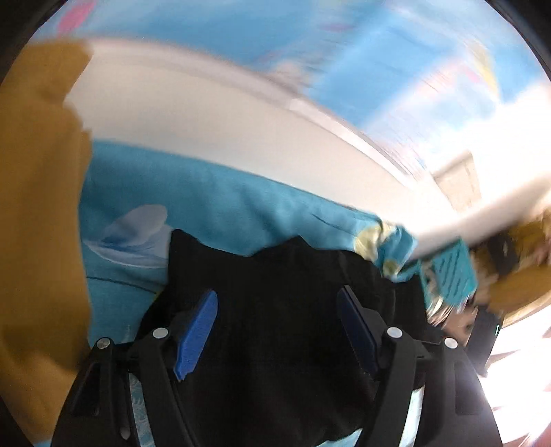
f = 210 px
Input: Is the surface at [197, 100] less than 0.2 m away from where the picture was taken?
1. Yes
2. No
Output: 1.
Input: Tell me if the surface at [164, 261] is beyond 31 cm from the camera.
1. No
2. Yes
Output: 1.
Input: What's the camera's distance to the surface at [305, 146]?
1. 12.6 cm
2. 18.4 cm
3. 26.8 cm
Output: 2.
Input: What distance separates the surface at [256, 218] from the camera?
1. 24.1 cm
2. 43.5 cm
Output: 1.
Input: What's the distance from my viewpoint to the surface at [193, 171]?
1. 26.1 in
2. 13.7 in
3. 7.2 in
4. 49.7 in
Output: 3.
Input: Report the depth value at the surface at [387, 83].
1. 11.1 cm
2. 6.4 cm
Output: 1.
